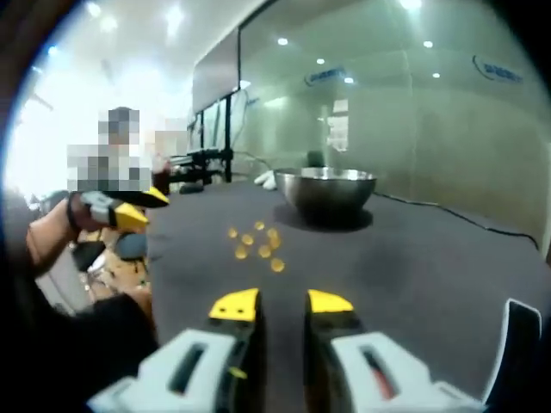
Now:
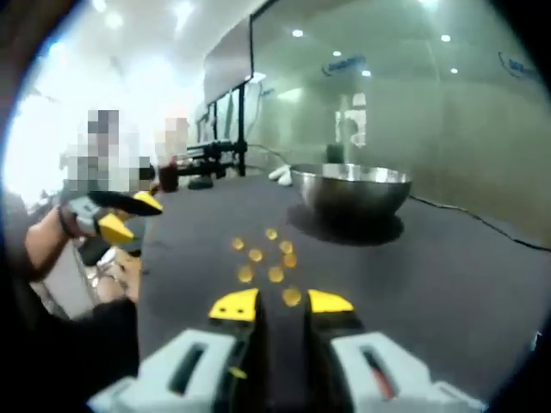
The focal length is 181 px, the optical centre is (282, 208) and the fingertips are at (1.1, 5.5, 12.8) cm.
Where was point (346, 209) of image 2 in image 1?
[322, 205]
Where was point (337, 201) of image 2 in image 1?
[314, 198]
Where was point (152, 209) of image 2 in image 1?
[161, 202]
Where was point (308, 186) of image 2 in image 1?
[289, 185]
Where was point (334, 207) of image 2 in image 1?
[312, 204]
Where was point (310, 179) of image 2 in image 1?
[290, 179]
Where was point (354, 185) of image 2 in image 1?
[327, 183]
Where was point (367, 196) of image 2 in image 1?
[338, 192]
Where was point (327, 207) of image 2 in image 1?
[307, 204]
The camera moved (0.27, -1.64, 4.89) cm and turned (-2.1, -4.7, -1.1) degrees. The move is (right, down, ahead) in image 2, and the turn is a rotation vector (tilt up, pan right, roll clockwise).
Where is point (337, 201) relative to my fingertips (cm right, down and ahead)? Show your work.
Match in image 1: (314, 198)
Lens distortion: small
Without the rotation = (314, 198) rotated by (2.1, 4.7, 1.1) degrees = (330, 192)
Disparity in y = 192 − 201 = -9 px, too small to triangulate
Depth ≈ 21.3 cm
Right of the camera = (x − centre x) × depth ÷ focal length = (337 − 282) × 21.3 ÷ 181 = 6.5 cm
Down from the camera = (y − centre y) × depth ÷ focal length = (201 − 208) × 21.3 ÷ 181 = -0.8 cm
Offset = (right, down, depth) − fingertips = (6.5, -0.8, 21.3) − (1.1, 5.5, 12.8) = (5.4, -6.3, 8.5) cm
Would the fingertips close on that exact spot? no
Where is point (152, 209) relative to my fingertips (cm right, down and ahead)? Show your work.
Match in image 1: (161, 202)
Lens distortion: noticeable, but triangulation still works here
Without the rotation = (161, 202) rotated by (2.1, 4.7, 1.1) degrees = (181, 194)
Disparity in x = 181 − 152 = 29 px
Pixels from centre = 181 − 282 = -101 px
Depth = (focal length × move right − pixels from centre × move ahead) ÷ disparity = (181 × 0.27 − (-101) × 4.89) ÷ 29 = (48.87 − (-493.89)) ÷ 29 = 542.76 ÷ 29 = 18.7 cm
Right of the camera ≈ -16.5 cm
Down from the camera ≈ 0.1 cm
Offset = (right, down, depth) − fingertips = (-16.5, 0.1, 18.7) − (1.1, 5.5, 12.8) = (-17.6, -5.4, 5.9) cm
Would the fingertips close on that exact spot? no
